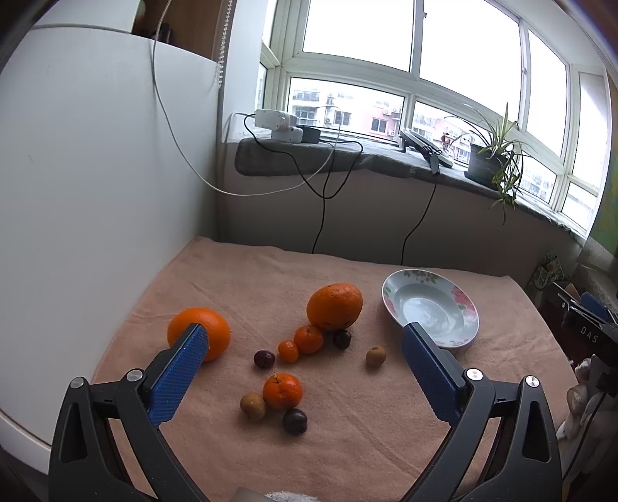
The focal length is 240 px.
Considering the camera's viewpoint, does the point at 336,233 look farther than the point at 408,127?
No

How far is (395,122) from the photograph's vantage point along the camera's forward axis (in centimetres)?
112.4

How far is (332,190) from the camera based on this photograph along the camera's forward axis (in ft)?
1.772

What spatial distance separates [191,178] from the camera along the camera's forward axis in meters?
0.421

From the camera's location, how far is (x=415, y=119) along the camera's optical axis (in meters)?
1.080

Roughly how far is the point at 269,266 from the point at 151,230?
8.49 inches

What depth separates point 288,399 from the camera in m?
0.201

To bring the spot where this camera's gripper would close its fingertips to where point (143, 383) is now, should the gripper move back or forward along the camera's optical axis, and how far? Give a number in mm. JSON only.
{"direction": "back", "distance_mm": 70}

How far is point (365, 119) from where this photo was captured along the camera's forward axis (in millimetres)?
1143

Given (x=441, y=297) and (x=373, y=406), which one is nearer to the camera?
(x=373, y=406)

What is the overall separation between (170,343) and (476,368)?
1.358 ft

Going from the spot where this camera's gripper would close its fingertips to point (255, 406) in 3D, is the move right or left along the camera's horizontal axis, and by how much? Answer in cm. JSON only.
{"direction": "left", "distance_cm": 4.7}

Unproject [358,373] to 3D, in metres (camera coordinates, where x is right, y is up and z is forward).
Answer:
(0.066, -0.143, 0.260)

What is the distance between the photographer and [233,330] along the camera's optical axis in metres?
0.297

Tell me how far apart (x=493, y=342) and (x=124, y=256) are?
1.962ft

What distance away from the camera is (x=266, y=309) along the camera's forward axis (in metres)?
0.338

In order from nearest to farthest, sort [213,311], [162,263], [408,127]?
[213,311] → [162,263] → [408,127]

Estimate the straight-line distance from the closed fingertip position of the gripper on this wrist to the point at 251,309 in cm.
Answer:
22.2

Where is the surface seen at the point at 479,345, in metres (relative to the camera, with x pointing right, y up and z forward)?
(0.289, -0.146, 0.296)

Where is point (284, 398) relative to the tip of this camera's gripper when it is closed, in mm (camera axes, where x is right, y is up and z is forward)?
(-19, -102, 70)

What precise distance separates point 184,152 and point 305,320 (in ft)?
1.188

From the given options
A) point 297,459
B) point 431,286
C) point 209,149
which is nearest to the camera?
point 297,459

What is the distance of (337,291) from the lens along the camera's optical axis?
287mm

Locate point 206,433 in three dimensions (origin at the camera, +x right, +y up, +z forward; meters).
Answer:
(-0.098, -0.175, 0.173)

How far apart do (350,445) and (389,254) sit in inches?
20.09

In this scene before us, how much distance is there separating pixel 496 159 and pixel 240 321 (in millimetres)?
708

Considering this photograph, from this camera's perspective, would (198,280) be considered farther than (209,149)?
No
